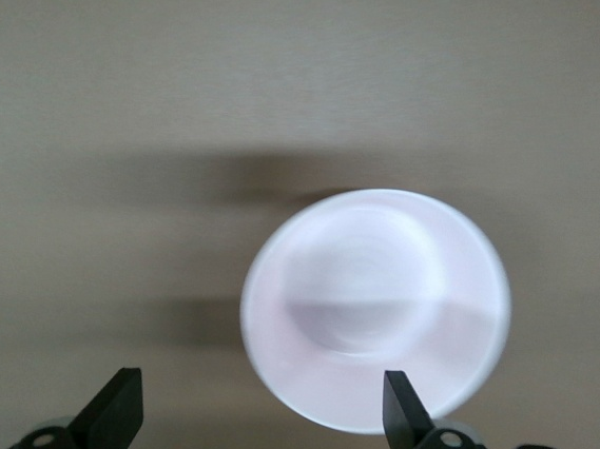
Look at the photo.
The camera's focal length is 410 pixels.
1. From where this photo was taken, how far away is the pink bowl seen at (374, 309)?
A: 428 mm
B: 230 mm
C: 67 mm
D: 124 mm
B
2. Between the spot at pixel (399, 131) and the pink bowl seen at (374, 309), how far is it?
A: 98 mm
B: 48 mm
A
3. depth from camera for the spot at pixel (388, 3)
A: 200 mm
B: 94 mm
A
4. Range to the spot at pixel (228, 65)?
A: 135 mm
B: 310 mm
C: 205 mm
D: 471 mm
C
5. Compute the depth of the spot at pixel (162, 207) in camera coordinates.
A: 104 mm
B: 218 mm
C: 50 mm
B
